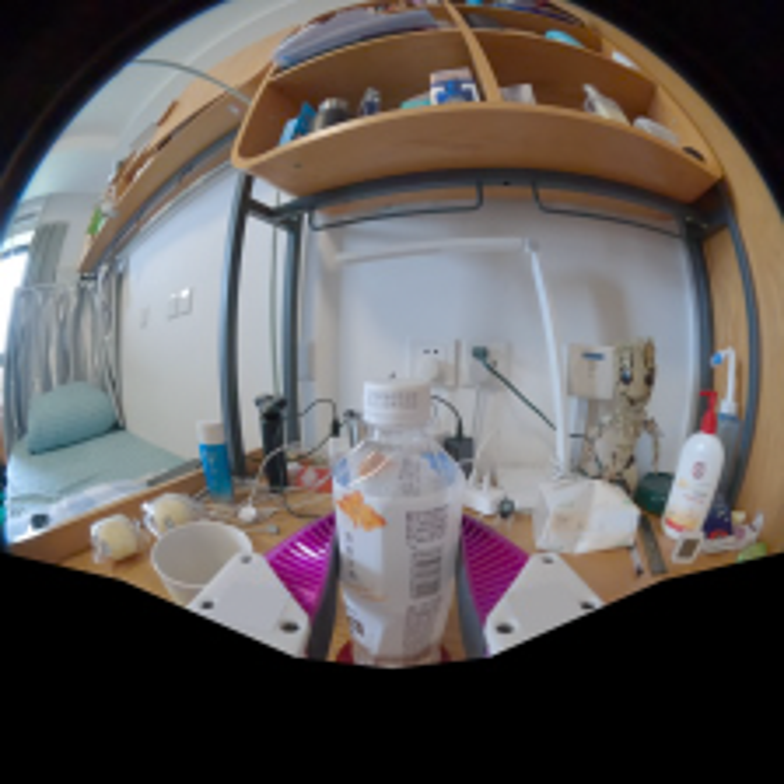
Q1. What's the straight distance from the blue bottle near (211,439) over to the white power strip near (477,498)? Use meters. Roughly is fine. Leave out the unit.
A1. 0.38

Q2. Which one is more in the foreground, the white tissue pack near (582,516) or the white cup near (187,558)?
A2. white cup

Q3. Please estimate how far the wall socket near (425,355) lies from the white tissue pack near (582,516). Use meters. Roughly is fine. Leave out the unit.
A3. 0.37

